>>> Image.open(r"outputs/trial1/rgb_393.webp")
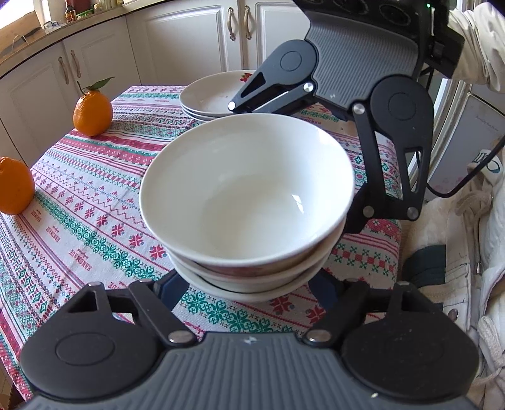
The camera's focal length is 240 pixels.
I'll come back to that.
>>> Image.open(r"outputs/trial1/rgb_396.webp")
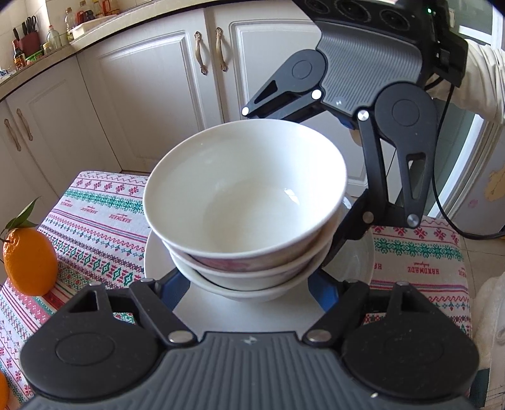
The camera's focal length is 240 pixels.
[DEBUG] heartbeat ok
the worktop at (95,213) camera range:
273 millimetres
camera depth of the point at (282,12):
436 millimetres
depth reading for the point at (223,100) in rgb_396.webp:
690 millimetres
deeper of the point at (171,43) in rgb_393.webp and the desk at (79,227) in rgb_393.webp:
The point at (171,43) in rgb_393.webp
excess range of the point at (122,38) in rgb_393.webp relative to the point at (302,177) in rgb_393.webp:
641 millimetres
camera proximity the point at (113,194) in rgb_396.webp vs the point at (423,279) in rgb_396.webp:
The point at (423,279) in rgb_396.webp
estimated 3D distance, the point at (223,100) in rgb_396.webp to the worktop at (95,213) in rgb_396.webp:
565 millimetres
